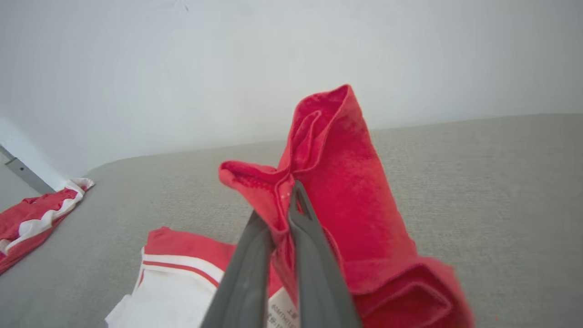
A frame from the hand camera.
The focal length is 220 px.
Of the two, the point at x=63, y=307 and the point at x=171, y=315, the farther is the point at x=63, y=307.
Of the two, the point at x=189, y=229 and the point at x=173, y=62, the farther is the point at x=173, y=62.
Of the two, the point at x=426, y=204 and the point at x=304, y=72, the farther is the point at x=304, y=72.
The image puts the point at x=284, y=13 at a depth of 418 mm.
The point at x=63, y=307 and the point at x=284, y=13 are 561 mm apart.
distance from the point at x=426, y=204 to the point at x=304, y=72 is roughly 380 mm
